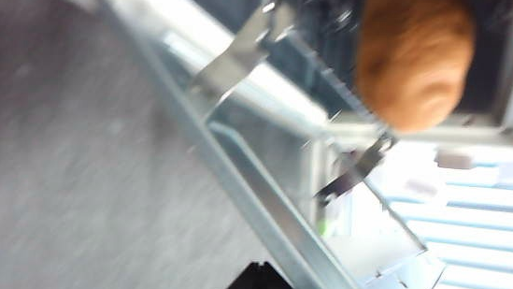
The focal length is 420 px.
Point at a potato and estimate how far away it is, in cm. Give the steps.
Location: (413, 49)
Edges: (358, 42), (472, 54)
Apparent size = √((472 - 358)² + (54 - 42)²) = 115 px
Physical size ≈ 5.9 cm
Depth = focal length × physical size / apparent size = 420 × 5.9 / 115 = 21.5 cm
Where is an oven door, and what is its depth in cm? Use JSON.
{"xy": [271, 219], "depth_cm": 12.8}
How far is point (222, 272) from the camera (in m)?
0.34
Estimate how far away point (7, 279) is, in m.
0.18
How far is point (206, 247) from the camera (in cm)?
31.7
